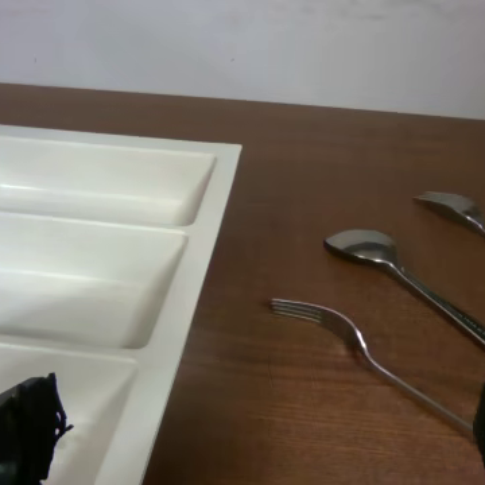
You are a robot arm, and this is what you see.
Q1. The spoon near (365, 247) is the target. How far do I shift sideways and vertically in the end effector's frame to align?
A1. 3.1 in right; 3.1 in down

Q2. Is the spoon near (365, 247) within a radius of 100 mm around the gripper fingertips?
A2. No

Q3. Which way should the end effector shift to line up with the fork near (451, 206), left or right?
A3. Right

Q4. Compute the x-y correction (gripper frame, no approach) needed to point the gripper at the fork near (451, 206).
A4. 6.7 in right; 2.6 in down

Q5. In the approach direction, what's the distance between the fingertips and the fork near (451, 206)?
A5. 12.0 in

